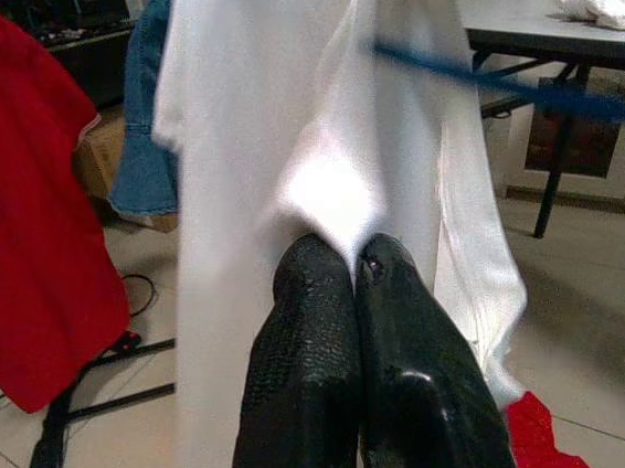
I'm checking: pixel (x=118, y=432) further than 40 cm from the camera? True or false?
true

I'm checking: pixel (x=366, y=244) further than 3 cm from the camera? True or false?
true

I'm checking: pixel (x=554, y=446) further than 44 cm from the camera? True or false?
true

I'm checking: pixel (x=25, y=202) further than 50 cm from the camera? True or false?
true

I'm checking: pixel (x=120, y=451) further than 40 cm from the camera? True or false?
true

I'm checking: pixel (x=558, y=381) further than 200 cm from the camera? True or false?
false

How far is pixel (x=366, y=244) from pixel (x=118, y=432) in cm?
97.8 cm

